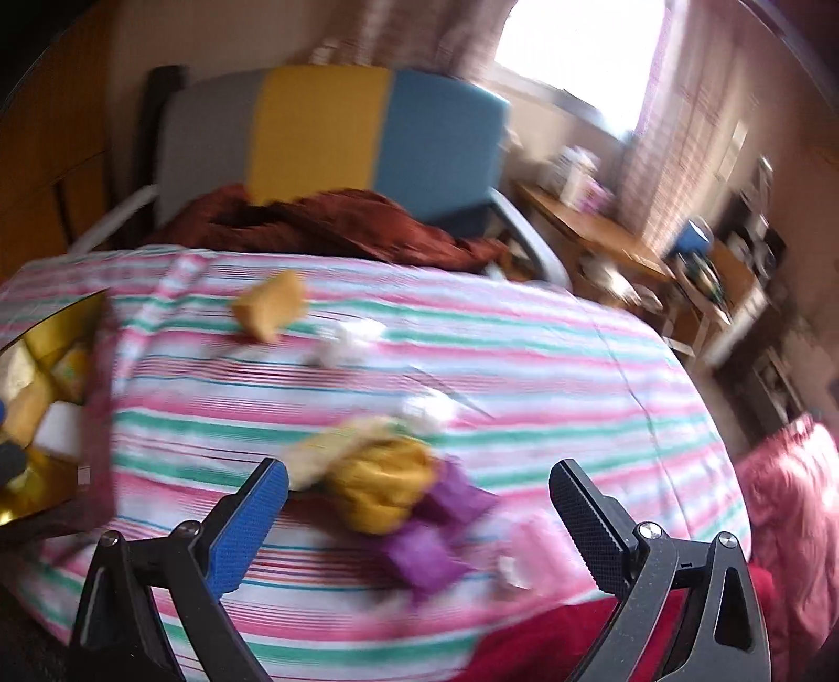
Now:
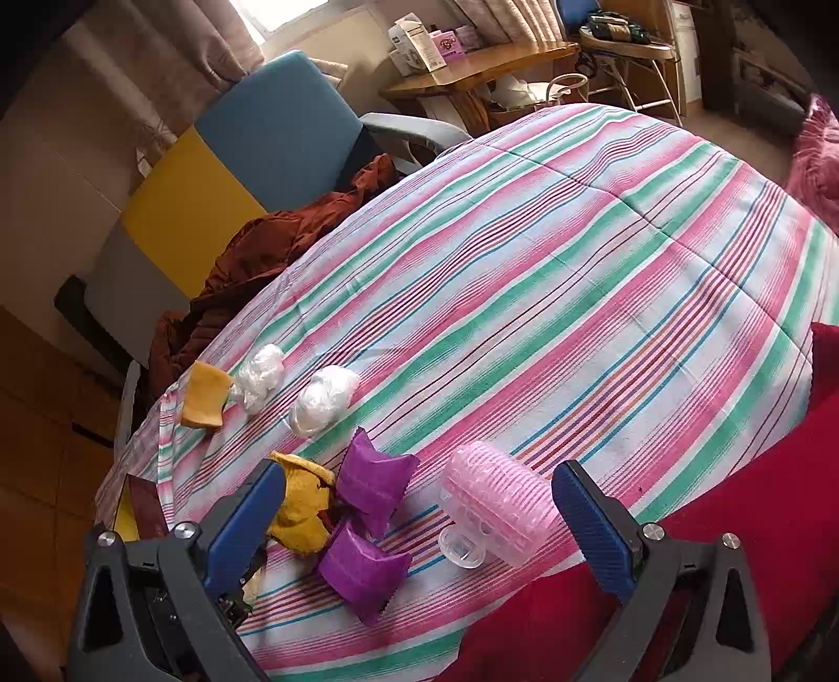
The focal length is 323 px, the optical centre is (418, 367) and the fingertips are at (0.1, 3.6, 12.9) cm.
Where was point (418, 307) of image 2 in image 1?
[509, 394]
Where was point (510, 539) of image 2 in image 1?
[552, 576]
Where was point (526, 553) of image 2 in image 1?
[557, 587]
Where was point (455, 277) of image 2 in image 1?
[542, 395]
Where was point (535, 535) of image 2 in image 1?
[569, 577]
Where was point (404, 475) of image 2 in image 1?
[491, 507]
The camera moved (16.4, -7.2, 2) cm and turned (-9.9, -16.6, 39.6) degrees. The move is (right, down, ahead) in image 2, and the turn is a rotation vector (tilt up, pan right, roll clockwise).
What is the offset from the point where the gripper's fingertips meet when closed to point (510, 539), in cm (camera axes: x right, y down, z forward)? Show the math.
In image 1: (552, 576)
Lens distortion: too large to triangulate
Depth ≈ 13.3 cm
Right of the camera ≈ 4.4 cm
Down from the camera ≈ 8.1 cm
From the fingertips = (right, down, depth) − fingertips = (4.4, 8.1, 13.3) − (0.1, 3.6, 12.9) = (4.3, 4.5, 0.4) cm
Would the fingertips close on that exact spot? no
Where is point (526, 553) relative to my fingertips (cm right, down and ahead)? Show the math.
In image 1: (557, 587)
Lens distortion: too large to triangulate
Depth ≈ 12.9 cm
Right of the camera ≈ 5.1 cm
Down from the camera ≈ 8.8 cm
From the fingertips = (right, down, depth) − fingertips = (5.1, 8.8, 12.9) − (0.1, 3.6, 12.9) = (5.0, 5.2, 0.0) cm
Would the fingertips close on that exact spot? no
